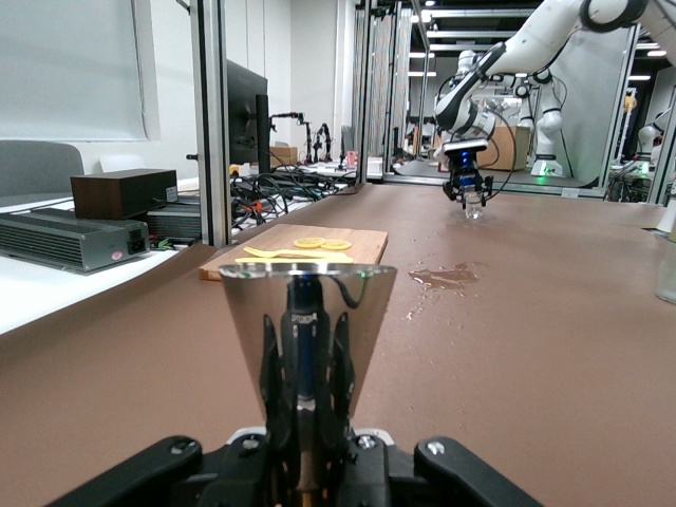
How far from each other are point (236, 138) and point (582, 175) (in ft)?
7.045

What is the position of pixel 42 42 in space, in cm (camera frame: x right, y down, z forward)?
(-160.8, -115.8, 218.7)

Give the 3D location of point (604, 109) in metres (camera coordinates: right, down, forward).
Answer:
(1.449, -0.820, 2.235)

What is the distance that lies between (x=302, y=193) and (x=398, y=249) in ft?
2.258

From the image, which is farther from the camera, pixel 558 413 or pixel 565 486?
pixel 558 413

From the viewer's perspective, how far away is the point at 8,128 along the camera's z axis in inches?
80.60

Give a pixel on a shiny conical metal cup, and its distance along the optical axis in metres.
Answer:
(308, 322), 0.098 metres

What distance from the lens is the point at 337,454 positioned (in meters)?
0.105

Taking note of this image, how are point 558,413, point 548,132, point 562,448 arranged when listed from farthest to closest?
point 548,132 → point 558,413 → point 562,448

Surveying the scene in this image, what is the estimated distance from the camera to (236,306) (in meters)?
0.105

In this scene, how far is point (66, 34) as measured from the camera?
2309mm

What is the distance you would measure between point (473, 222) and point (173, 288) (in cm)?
79.9

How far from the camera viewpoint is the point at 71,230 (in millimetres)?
600

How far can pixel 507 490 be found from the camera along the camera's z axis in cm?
9.6

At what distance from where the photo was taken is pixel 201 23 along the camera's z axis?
61.5cm

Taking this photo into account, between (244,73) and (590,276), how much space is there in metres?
1.162

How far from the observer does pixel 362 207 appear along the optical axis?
47.95 inches

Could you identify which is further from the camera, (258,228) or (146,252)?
(258,228)

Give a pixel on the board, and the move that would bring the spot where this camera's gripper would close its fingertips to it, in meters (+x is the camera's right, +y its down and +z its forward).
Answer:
(301, 248), offset (-0.057, -0.078, 0.528)
